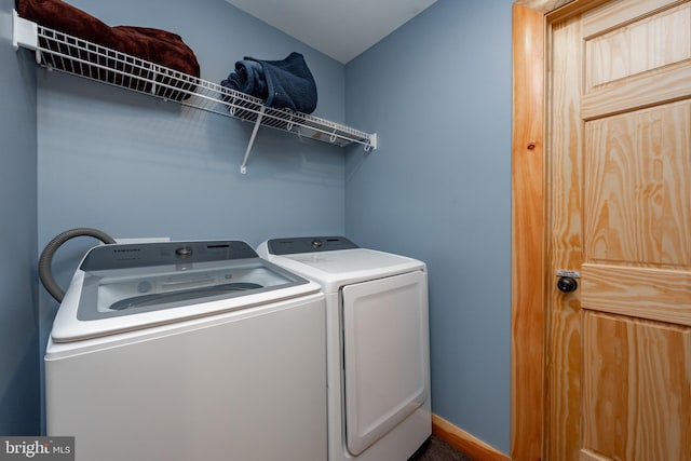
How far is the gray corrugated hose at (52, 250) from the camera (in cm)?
104.3
